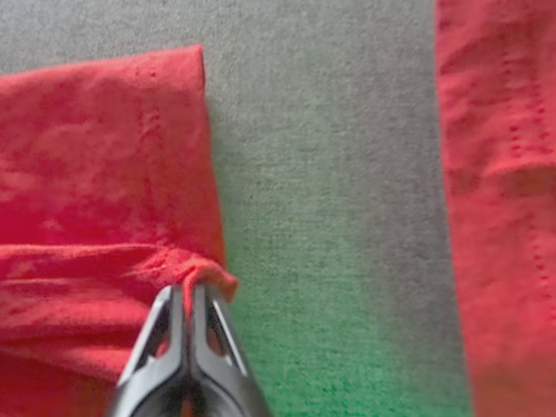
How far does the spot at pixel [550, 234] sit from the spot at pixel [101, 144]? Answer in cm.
9.8
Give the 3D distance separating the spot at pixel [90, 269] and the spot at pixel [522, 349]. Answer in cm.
8.6
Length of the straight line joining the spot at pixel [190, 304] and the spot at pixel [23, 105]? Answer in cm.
7.6
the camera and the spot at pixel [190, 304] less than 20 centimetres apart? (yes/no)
Yes
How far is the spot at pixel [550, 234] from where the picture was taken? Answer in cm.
8.9
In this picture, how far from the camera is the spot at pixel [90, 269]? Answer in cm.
10.4
